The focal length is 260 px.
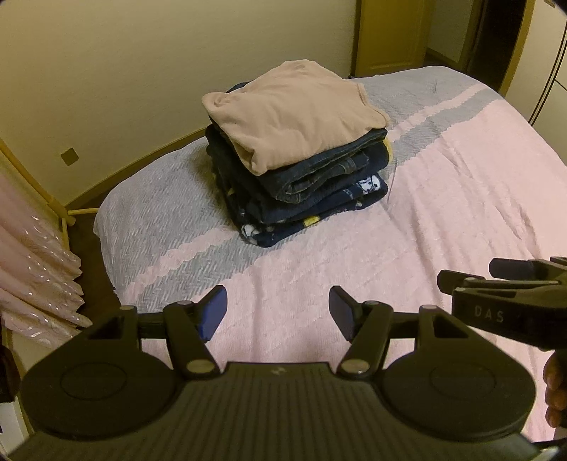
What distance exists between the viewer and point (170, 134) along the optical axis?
1.440 meters

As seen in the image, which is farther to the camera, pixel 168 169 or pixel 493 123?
pixel 493 123

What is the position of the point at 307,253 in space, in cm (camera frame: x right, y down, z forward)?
(4.2, 2.9, 45.2)

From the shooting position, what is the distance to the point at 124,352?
61 millimetres

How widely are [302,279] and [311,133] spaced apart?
0.229 m

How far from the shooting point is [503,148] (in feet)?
1.890

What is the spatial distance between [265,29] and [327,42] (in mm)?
456

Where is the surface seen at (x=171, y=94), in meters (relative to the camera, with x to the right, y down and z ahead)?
(-0.605, -0.772, 1.218)

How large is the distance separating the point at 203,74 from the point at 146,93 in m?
0.325

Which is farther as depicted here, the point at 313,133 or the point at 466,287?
the point at 313,133

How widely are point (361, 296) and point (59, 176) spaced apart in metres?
1.646

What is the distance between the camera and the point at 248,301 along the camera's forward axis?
41.0 centimetres

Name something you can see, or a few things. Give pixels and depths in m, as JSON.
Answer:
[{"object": "beige garment", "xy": [294, 113], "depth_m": 0.353}, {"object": "cream wall", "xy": [142, 53], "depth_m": 0.917}]

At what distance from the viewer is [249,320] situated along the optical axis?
0.398 metres

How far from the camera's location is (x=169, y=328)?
8.1 cm

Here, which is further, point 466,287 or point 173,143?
point 173,143

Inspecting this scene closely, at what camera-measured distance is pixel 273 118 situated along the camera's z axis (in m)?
0.350

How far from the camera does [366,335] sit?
0.256 feet
